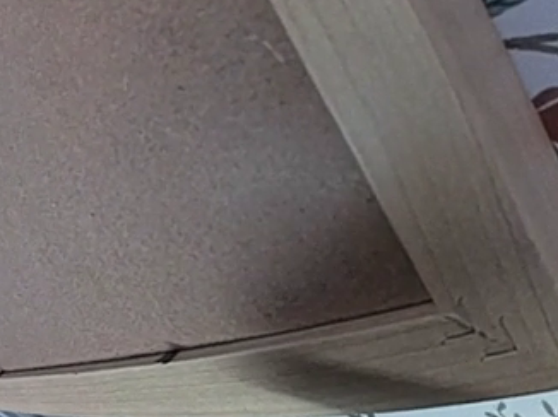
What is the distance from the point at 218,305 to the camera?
11.7cm

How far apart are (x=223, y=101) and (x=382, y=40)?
34 mm

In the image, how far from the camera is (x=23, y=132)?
0.440ft

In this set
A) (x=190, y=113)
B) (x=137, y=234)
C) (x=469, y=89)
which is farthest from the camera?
(x=137, y=234)

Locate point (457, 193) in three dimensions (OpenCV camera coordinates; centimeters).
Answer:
(2.3, -0.2, 7.2)

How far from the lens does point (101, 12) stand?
0.10m

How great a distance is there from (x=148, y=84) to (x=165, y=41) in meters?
0.01

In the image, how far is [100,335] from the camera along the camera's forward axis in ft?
0.51

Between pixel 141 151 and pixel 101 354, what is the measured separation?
78mm

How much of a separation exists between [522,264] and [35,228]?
0.417 ft

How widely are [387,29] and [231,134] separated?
1.43 inches

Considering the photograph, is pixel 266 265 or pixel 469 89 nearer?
pixel 469 89

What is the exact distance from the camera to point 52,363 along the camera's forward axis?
19.0 cm

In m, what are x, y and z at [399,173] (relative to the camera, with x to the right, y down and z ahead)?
(0.016, -0.005, 0.075)

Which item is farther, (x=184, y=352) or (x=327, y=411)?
(x=184, y=352)

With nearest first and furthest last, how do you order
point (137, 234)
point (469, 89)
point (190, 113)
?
1. point (469, 89)
2. point (190, 113)
3. point (137, 234)

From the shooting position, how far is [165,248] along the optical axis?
0.12m

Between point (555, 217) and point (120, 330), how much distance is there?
4.40 inches

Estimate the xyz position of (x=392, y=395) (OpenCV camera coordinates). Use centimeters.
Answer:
(1.9, 3.3, 9.6)

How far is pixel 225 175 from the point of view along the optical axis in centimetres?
10.0

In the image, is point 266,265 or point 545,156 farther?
point 266,265

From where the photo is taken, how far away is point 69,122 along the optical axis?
0.12 meters

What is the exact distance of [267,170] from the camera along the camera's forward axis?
9.4cm
